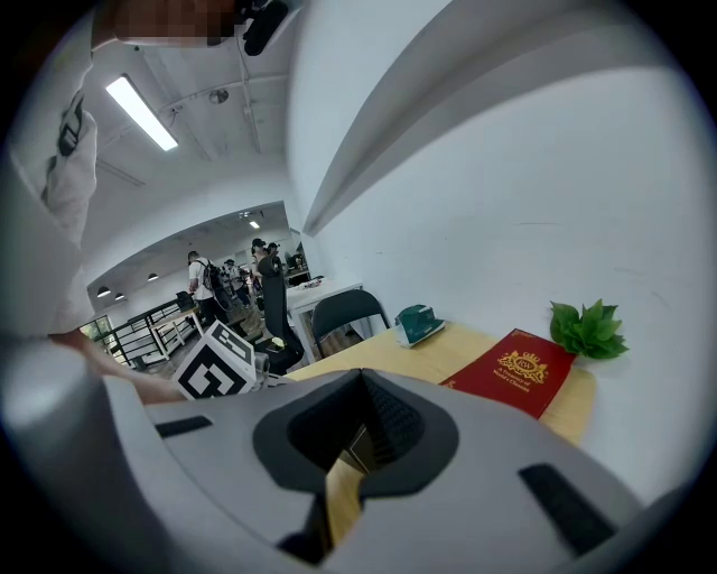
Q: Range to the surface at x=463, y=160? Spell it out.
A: one foot
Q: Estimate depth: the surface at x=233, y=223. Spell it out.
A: twelve feet
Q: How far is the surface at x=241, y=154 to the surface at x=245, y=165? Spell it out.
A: one foot
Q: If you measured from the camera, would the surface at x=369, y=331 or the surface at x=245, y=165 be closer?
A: the surface at x=369, y=331
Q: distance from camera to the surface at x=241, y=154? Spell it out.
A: seven feet
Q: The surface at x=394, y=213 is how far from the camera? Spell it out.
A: two feet
